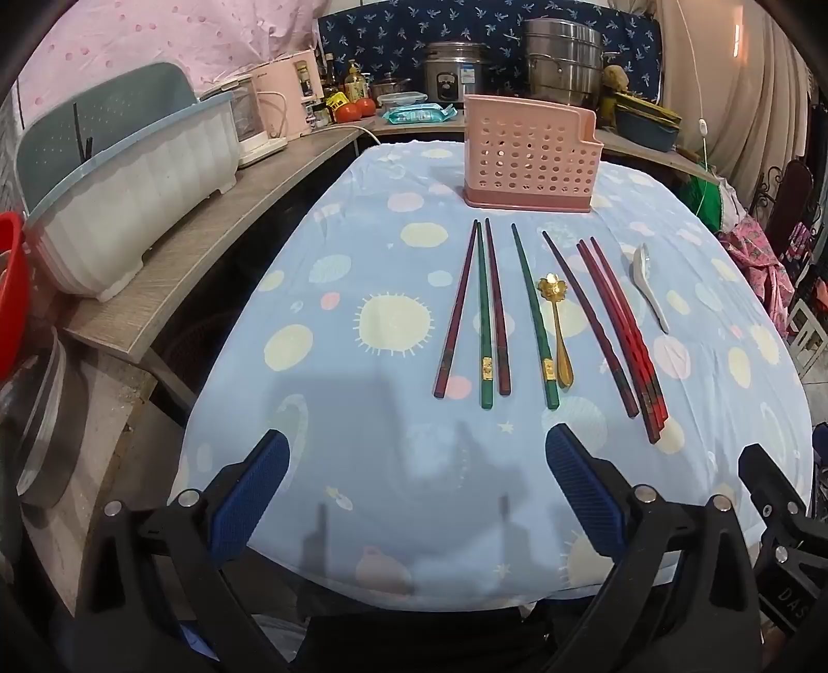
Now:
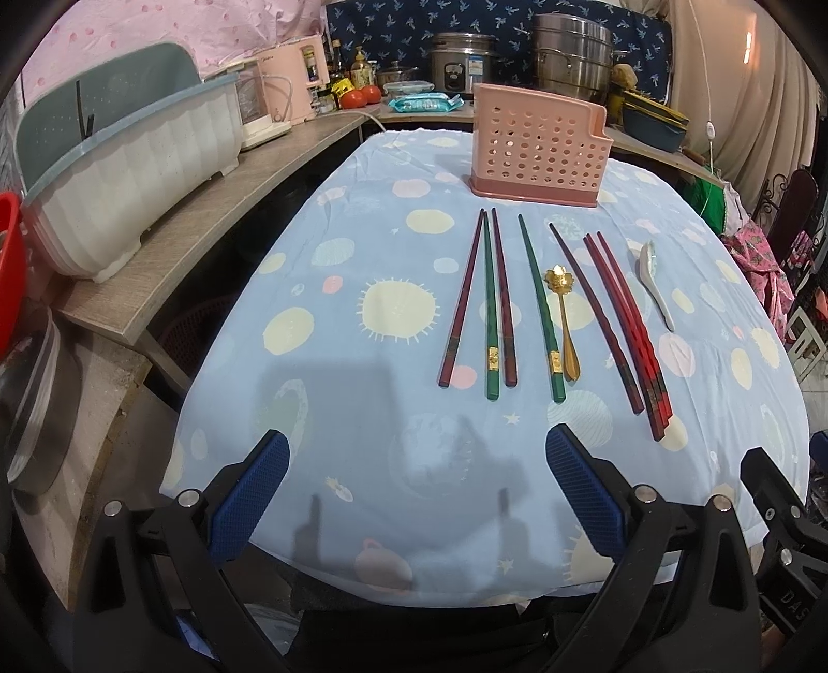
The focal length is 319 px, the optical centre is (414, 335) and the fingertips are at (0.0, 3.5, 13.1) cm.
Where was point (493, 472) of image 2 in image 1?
[494, 476]
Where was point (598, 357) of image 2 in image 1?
[592, 363]
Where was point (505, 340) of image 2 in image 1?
[499, 350]
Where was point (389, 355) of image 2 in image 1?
[387, 368]
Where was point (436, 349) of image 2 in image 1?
[431, 361]
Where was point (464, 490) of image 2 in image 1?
[462, 497]
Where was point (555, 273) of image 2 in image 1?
[548, 281]
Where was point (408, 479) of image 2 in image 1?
[406, 487]
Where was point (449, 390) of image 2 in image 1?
[444, 400]
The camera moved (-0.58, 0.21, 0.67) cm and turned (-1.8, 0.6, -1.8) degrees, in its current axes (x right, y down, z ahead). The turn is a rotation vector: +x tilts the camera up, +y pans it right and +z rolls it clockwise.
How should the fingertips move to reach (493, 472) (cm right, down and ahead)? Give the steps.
Same point in image 1: (494, 476)
Lens distortion: small
Corrected for the turn = (494, 476) rotated by (1.8, -0.6, 1.8) degrees = (485, 466)
Parallax in x = 485 - 493 = -8 px, too small to triangulate
Depth by eye ≈ 16.9 cm
Right of the camera ≈ 4.6 cm
Down from the camera ≈ 7.9 cm
Offset = (right, down, depth) - fingertips = (4.6, 7.9, 16.9) - (0.0, 3.5, 13.1) = (4.6, 4.4, 3.8) cm
Is that point where the fingertips would close? no
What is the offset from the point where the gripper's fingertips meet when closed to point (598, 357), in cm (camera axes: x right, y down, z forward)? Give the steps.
Same point in image 1: (592, 363)
Lens distortion: too large to triangulate
Depth by eye ≈ 21.6 cm
Right of the camera ≈ 14.2 cm
Down from the camera ≈ 1.7 cm
Offset = (right, down, depth) - fingertips = (14.2, 1.7, 21.6) - (0.0, 3.5, 13.1) = (14.2, -1.8, 8.5) cm
Is that point where the fingertips would close? no
